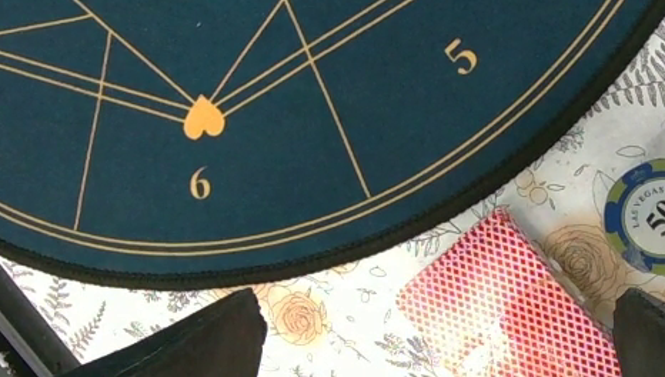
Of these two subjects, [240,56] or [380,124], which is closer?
[380,124]

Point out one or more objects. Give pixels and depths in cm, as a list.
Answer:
- red-backed card deck [513,350]: 25.8 cm

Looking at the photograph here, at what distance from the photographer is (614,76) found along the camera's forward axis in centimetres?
26.4

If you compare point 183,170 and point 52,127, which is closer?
point 183,170

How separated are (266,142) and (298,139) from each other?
0.058ft

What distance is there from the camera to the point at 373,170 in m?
0.302

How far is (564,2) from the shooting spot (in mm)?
272

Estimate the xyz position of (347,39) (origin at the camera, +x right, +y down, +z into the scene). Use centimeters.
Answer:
(0.9, -7.2, 30.9)

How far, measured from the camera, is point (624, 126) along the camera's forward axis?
264 mm

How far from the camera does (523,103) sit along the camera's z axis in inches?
10.92

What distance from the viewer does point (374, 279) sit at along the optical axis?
0.999 ft

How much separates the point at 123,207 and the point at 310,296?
11.4 centimetres

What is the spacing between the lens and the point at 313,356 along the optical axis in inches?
12.41

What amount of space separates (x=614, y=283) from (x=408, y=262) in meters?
0.097

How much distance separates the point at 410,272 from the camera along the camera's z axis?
0.298 metres

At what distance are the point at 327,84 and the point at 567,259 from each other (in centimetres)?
14.3

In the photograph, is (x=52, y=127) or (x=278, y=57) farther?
(x=52, y=127)

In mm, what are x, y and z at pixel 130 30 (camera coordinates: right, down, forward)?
(-104, -83, 353)
